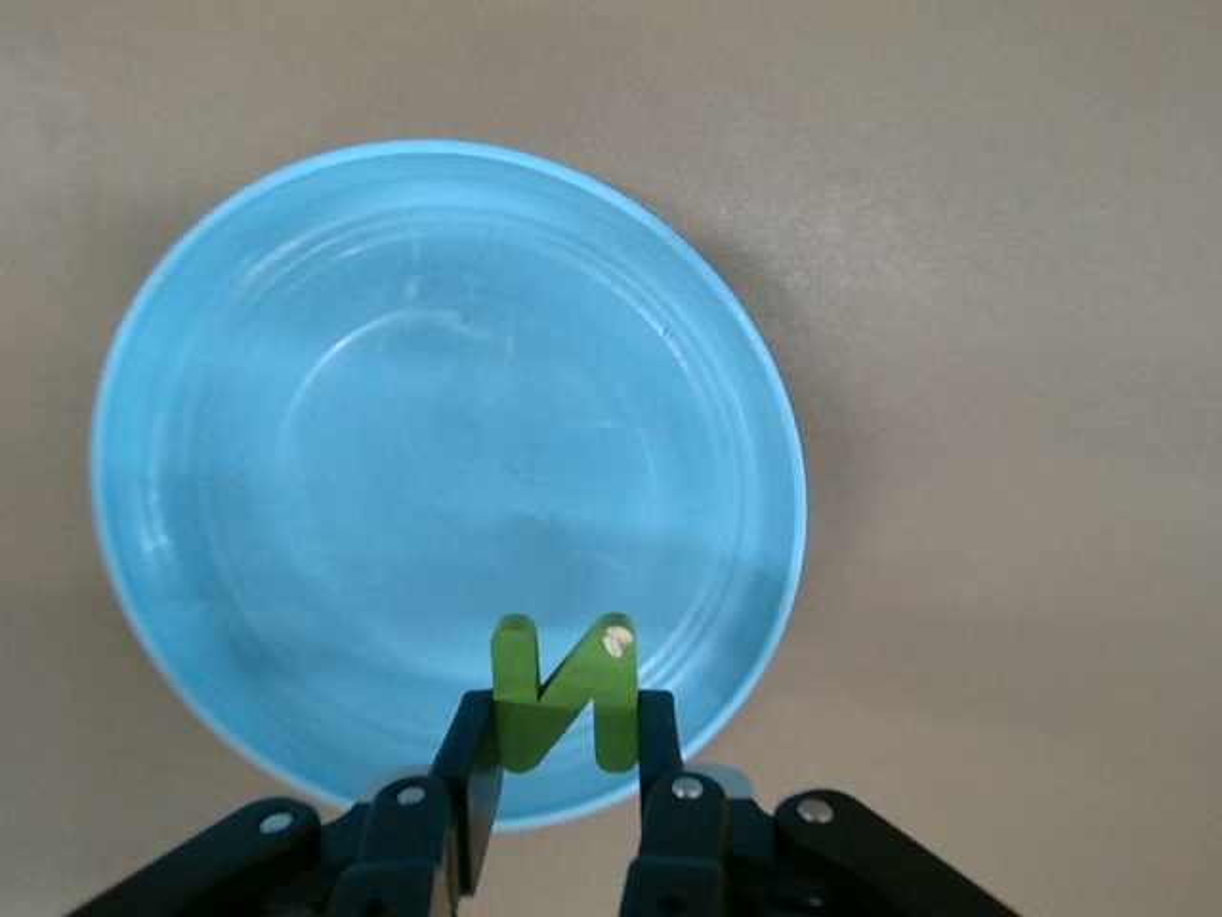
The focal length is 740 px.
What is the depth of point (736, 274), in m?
0.21
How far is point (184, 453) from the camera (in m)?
0.21
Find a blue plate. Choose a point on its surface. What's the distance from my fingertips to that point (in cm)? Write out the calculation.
Where the fingertips would meet: at (566, 730), depth: about 16.4 cm
Blue plate: at (430, 392), depth: about 21.4 cm
Ahead = object depth - fingertip depth = 21.4 - 16.4 = 5.0 cm
Right of the fingertips: about -4.3 cm
Down from the fingertips: about -8.0 cm
Straight-line distance = sqrt(ahead^2 + right^2 + down^2) = sqrt(5.0^2 + (-4.3)^2 + (-8.0)^2) = 10.4 cm
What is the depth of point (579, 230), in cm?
19.3
